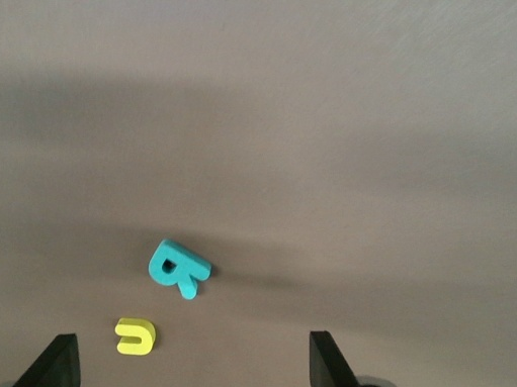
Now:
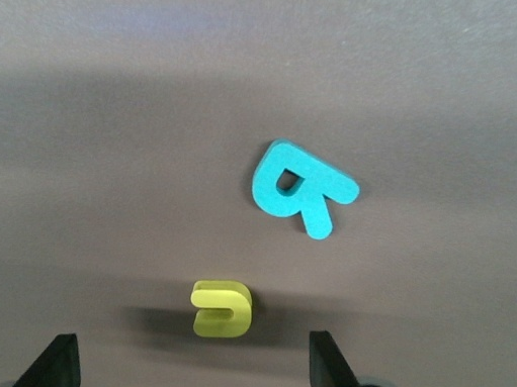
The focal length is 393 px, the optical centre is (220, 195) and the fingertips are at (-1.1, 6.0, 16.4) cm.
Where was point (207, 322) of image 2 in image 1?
[126, 345]
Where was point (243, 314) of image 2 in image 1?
[147, 341]
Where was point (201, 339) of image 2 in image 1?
[122, 354]
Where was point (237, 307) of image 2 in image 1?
[144, 337]
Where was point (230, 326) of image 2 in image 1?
[140, 348]
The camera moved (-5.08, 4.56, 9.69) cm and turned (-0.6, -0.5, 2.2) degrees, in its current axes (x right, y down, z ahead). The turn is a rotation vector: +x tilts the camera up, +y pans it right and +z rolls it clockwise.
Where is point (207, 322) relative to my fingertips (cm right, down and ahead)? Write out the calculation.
In image 1: (126, 345)
Lens distortion: small
With the camera's turn undone = (126, 345) rotated by (0.6, 0.5, -2.2) degrees = (136, 343)
Shift in x = 136 - 207 = -71 px
Pixels from centre = 136 - 220 = -84 px
Depth = (focal length * move right - pixels from centre * move ahead) / shift = (393 * (-5.08) - (-84) * 9.69) / (-71) = (-1996.44 - (-813.96)) / (-71) = -1182.48 / (-71) = 16.7 cm
Right of the camera = (x - centre x) * depth / focal length = (207 - 220) * 16.7 / 393 = -0.6 cm
Down from the camera = (y - centre y) * depth / focal length = (322 - 195) * 16.7 / 393 = 5.4 cm
From the fingertips = (right, down, depth) - fingertips = (-0.6, 5.4, 16.7) - (-1.1, 6.0, 16.4) = (0.5, -0.6, 0.3) cm
If I closed now, would that point be between the fingertips? yes
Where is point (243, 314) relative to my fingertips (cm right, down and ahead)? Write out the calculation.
In image 1: (147, 341)
Lens distortion: small
With the camera's turn undone = (147, 341) rotated by (0.6, 0.5, -2.2) degrees = (156, 339)
Shift in x = 156 - 243 = -87 px
Pixels from centre = 156 - 220 = -64 px
Depth = (focal length * move right - pixels from centre * move ahead) / shift = (393 * (-5.08) - (-64) * 9.69) / (-87) = (-1996.44 - (-620.16)) / (-87) = -1376.28 / (-87) = 15.8 cm
Right of the camera = (x - centre x) * depth / focal length = (243 - 220) * 15.8 / 393 = 0.9 cm
Down from the camera = (y - centre y) * depth / focal length = (314 - 195) * 15.8 / 393 = 4.8 cm
From the fingertips = (right, down, depth) - fingertips = (0.9, 4.8, 15.8) - (-1.1, 6.0, 16.4) = (2.0, -1.2, -0.6) cm
If I closed now, would that point be between the fingertips? maybe
